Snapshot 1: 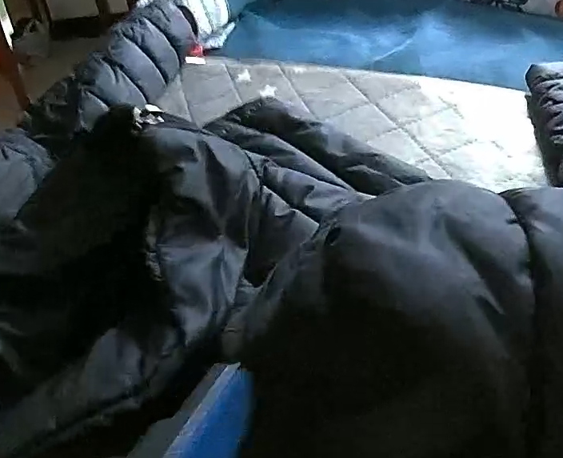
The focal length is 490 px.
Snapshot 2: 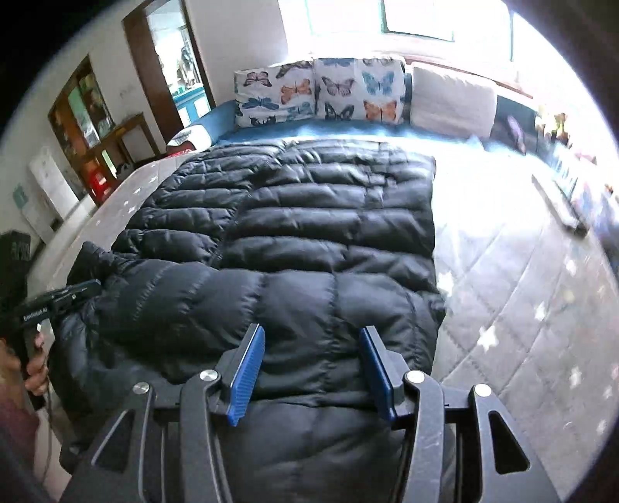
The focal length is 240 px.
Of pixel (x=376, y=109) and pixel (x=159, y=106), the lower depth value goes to pixel (x=376, y=109).
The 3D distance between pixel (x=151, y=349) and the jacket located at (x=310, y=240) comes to 0.168 m.
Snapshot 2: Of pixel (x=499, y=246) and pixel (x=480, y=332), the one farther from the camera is pixel (x=499, y=246).
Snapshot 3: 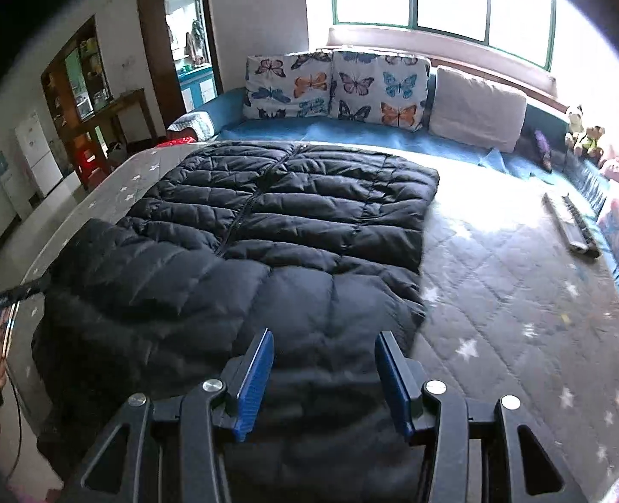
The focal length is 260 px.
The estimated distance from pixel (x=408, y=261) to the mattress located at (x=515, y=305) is 0.151 m.
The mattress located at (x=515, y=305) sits 0.234 m from the camera.
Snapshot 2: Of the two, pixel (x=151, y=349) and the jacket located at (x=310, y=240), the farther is the jacket located at (x=310, y=240).
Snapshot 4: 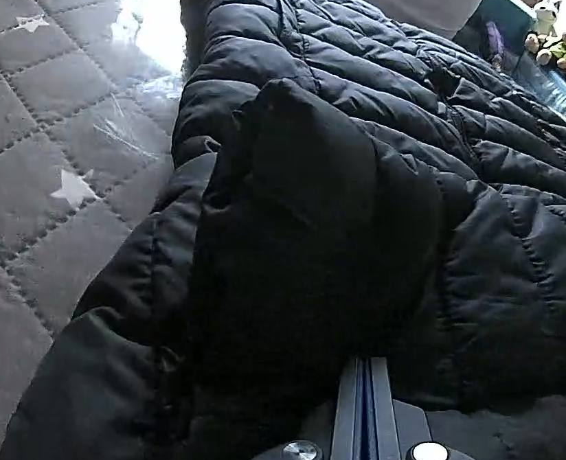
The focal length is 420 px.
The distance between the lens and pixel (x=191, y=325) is 0.115 m.
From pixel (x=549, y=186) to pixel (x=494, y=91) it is 0.133 m.
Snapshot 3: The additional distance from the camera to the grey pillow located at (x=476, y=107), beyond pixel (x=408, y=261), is 0.966 m.
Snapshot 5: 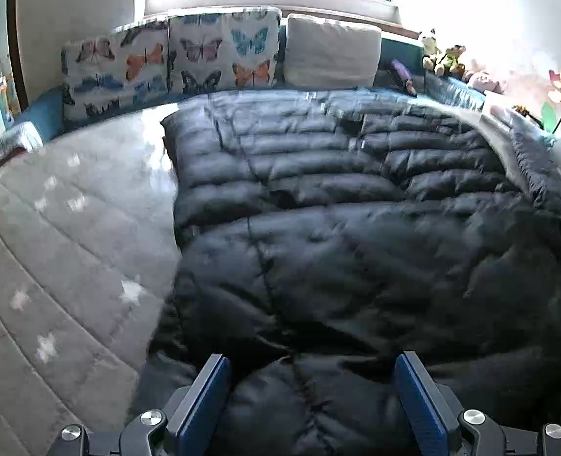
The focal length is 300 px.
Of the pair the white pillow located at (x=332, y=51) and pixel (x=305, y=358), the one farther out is the white pillow located at (x=332, y=51).
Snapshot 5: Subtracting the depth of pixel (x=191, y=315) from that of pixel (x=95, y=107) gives 1.195 m.
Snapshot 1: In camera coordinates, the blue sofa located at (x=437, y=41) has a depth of 1.218 m.
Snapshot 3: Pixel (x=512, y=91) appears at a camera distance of 1.074 m.
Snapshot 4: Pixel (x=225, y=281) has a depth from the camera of 0.111 m.
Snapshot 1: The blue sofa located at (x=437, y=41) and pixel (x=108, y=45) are 0.990 m apart.
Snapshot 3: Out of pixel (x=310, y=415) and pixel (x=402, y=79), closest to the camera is pixel (x=310, y=415).
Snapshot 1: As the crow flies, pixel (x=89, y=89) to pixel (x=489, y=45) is 1.092 m.
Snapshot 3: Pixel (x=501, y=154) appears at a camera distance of 1.205 m.
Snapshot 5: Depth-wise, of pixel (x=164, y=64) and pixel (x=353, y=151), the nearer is pixel (x=353, y=151).
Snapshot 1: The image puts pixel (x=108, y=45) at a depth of 0.502 m.
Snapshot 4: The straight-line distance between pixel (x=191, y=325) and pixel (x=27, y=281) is 0.087 m.
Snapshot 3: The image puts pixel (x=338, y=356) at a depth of 0.170 m.
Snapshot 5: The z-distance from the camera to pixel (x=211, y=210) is 0.212 m.
